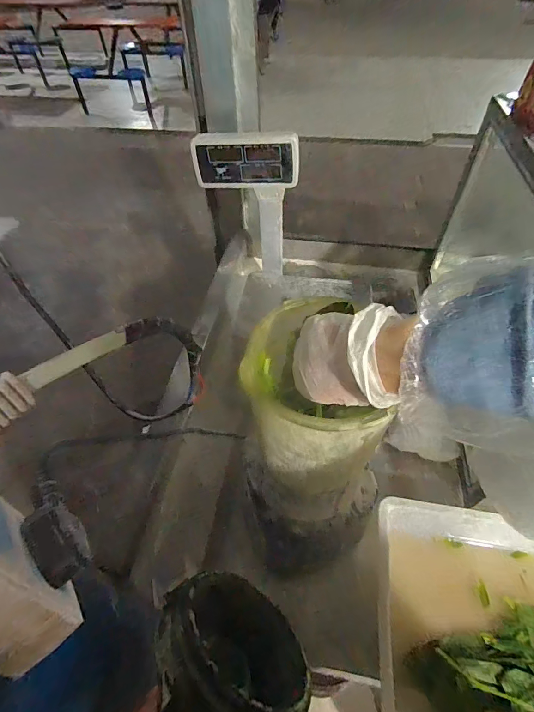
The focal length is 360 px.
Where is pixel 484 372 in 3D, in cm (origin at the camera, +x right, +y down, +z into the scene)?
(12.6, 1.0, 21.0)

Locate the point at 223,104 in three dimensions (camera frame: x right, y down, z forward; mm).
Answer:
(-112, -652, 936)

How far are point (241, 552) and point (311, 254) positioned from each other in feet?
2.758

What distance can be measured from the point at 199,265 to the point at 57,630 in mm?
2650

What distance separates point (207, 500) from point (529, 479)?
0.513 m

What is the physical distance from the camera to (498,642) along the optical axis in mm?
513

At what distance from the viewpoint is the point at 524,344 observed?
7.68 inches

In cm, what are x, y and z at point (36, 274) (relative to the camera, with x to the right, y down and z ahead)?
(-147.3, -51.9, 231.4)

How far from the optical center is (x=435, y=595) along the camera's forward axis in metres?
0.556

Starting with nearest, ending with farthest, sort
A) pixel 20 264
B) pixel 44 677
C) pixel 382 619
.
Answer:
pixel 44 677
pixel 382 619
pixel 20 264

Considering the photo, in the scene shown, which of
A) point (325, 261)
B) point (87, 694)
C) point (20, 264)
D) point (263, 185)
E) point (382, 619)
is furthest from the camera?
point (20, 264)

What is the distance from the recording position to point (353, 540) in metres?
0.554

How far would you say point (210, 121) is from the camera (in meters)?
0.961

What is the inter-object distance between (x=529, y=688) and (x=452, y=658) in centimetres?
9.1

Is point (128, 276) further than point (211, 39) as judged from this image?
Yes

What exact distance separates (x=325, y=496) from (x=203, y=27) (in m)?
1.014

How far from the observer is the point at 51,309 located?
2.081 meters

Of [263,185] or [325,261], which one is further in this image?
[325,261]

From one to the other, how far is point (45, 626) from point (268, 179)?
2.605ft

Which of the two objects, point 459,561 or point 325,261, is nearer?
point 459,561

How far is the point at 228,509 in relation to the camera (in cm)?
68.5

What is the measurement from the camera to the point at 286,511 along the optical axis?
1.497 feet

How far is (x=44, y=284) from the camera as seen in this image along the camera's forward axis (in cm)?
225.1
